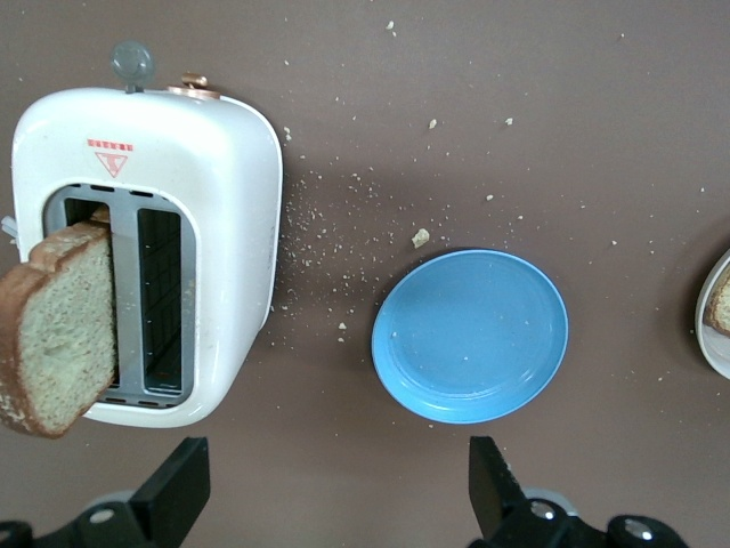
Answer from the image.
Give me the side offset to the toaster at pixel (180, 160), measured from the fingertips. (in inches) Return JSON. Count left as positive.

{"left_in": 3.7}

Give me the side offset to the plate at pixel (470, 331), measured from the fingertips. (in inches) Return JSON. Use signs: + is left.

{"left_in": -4.5}

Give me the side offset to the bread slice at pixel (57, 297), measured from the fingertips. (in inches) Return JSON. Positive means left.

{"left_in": 6.0}

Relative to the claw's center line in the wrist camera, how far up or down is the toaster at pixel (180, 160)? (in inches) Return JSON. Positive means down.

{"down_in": -4.7}

